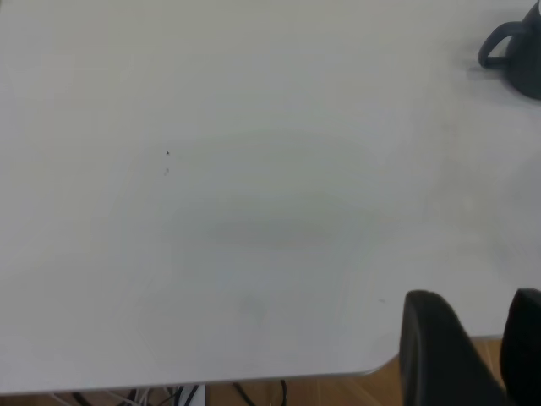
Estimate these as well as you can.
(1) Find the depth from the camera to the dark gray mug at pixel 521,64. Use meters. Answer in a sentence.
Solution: The depth is 0.547 m.
